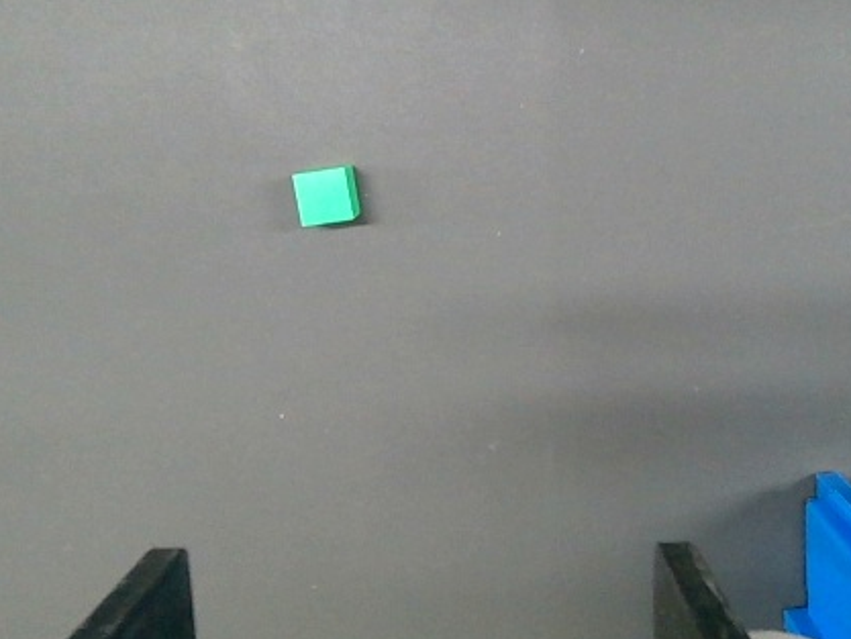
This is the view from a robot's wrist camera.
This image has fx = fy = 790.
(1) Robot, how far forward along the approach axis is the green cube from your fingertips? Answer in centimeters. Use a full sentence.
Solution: The forward distance from the fingertips along the gripper's axis to the green cube is 38.9 cm.
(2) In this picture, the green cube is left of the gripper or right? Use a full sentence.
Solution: The side of the gripper that the green cube is on is the left.
